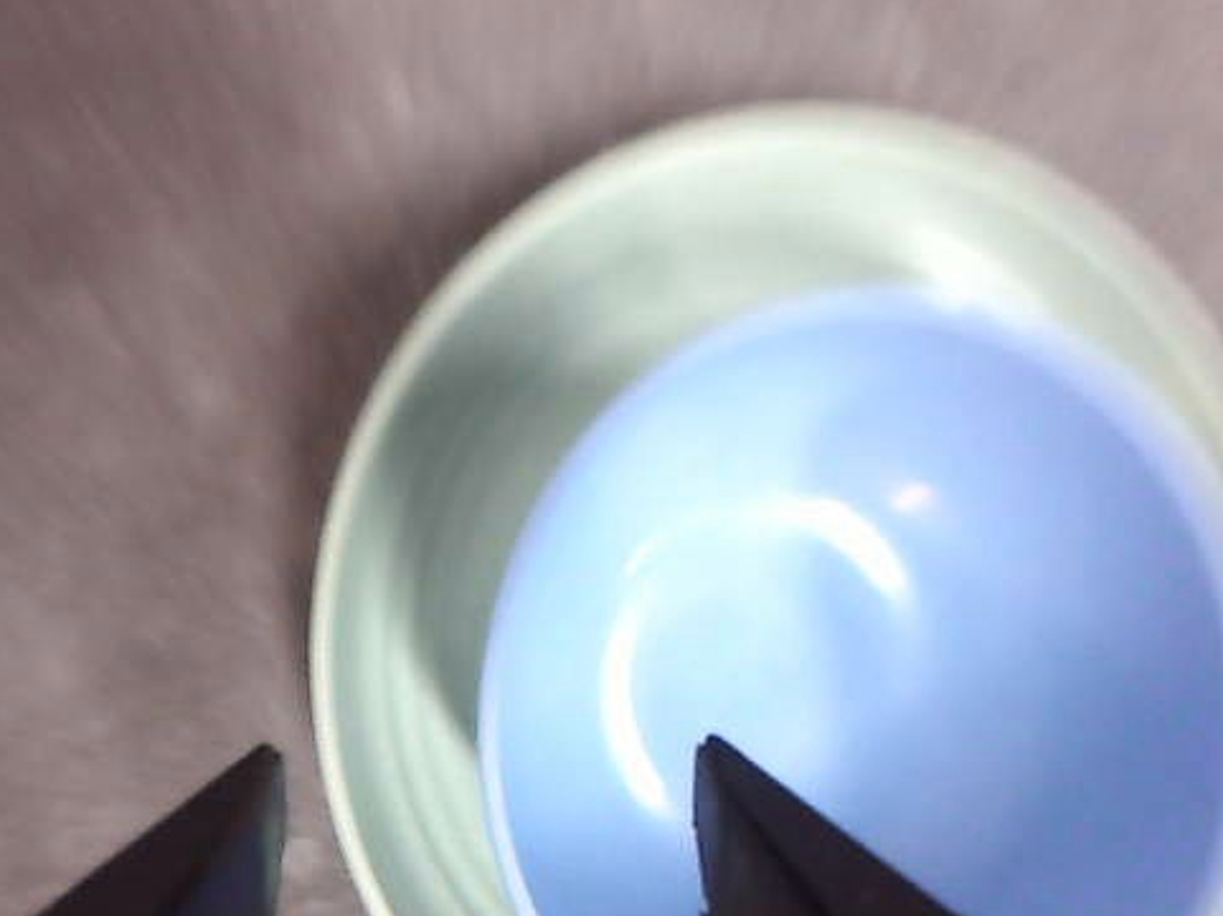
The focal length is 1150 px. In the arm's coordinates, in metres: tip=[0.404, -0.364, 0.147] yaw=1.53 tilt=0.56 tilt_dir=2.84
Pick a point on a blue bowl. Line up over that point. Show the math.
Blue bowl: pixel (894, 546)
Spot straight below the gripper: (417, 745)
Error right in the picture ≈ 0.101 m
Error up in the picture ≈ 0.040 m
Picture right, in the arm's axes = (cos(yaw), sin(yaw)) = (cos(1.53), sin(1.53)) = (0.041, 0.999)
Picture up, in the arm's axes = (-sin(yaw), cos(yaw)) = (-0.999, 0.041)
Move = error right × picture right + error up × picture up = 0.101 × (0.041, 0.999) + 0.040 × (-0.999, 0.041) = (-0.036, 0.103) m
Goal = tip + move = (0.404, -0.364) + (-0.036, 0.103) = (0.368, -0.261) m
Distance to move = √((-0.036)² + 0.103²) = 0.109 m
Lined up to begin with (within 0.02 m)? 0.109 ≥ 0.02, so no
